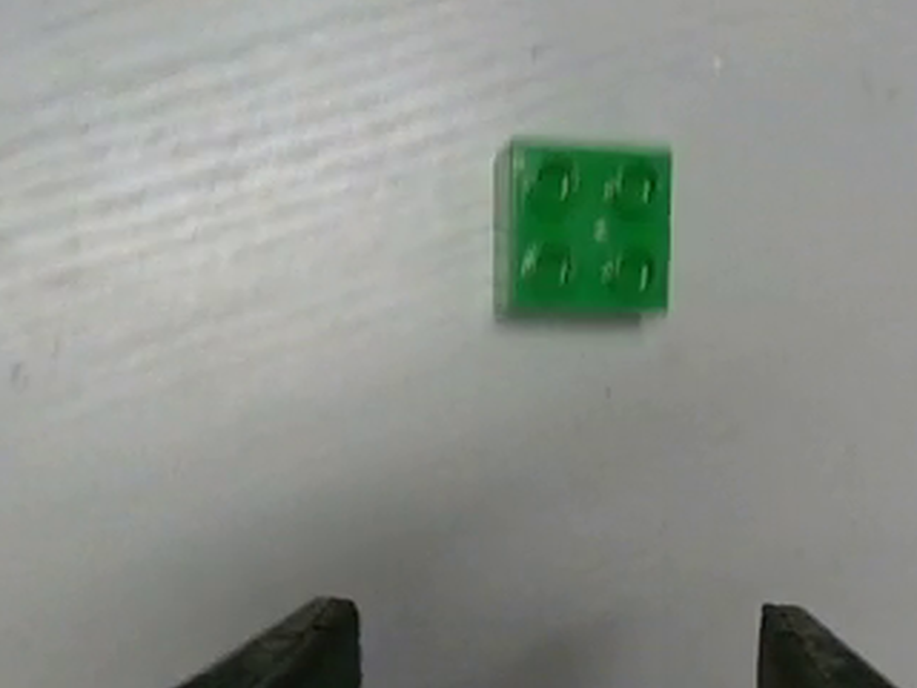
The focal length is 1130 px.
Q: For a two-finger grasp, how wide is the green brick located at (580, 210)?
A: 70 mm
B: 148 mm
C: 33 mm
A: C: 33 mm
